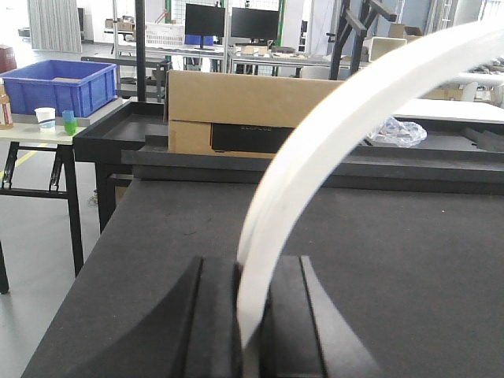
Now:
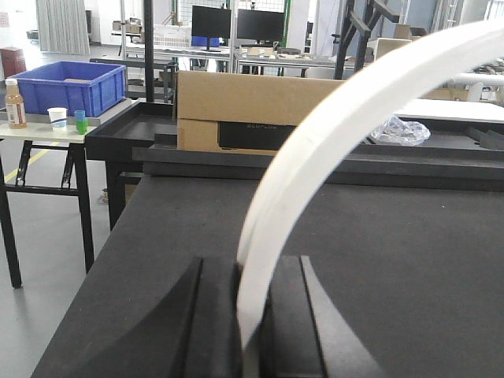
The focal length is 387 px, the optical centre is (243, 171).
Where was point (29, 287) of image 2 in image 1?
[17, 292]
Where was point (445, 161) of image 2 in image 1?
[443, 163]
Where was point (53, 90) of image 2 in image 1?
[40, 90]
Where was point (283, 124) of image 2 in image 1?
[279, 126]
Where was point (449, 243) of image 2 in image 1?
[450, 250]
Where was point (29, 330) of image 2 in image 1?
[16, 337]
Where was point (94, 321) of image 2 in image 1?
[76, 339]
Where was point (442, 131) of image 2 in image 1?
[438, 131]
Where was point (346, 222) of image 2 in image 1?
[343, 228]
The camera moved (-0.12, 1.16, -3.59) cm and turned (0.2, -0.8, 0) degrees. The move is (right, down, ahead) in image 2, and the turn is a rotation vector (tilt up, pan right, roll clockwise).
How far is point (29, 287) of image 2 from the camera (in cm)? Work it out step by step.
Match in image 1: (17, 292)
Lens distortion: small
Corrected for the turn = (17, 292) rotated by (-0.2, 0.8, 0) degrees = (24, 293)
Shift in y = 293 - 287 = 6 px, too small to triangulate
Depth: about 166.2 cm
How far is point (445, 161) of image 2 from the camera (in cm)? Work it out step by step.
Match in image 1: (443, 163)
Lens distortion: small
Corrected for the turn = (443, 163) rotated by (-0.2, 0.8, 0) degrees = (450, 164)
Shift in x = 450 - 445 = 5 px, too small to triangulate
Depth: about 124.1 cm
